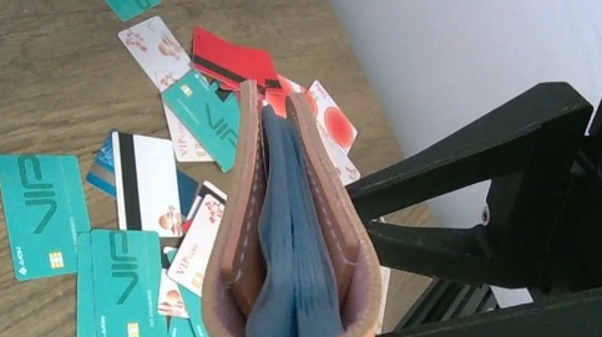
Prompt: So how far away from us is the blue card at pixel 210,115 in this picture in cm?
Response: 45.6

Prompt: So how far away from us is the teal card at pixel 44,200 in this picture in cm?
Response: 33.5

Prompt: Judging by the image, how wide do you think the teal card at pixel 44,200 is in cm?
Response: 5.2

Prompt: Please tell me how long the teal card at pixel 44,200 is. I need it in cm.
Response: 8.5

